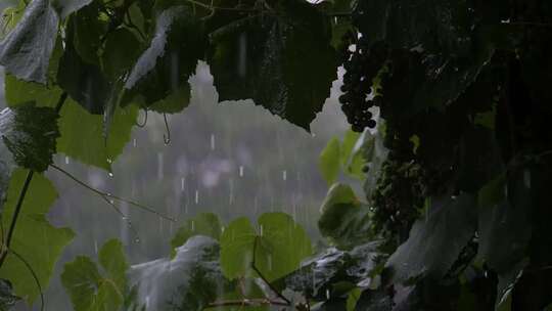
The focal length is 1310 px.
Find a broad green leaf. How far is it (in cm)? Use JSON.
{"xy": [167, 58], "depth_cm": 145.9}
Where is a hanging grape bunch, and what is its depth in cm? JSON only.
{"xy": [360, 79], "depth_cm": 165.9}
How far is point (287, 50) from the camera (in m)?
1.471
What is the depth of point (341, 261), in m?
1.816
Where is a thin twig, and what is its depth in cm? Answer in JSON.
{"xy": [110, 195], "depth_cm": 175.1}
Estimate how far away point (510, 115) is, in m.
1.626
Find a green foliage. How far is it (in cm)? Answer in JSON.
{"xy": [264, 247], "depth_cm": 196.7}
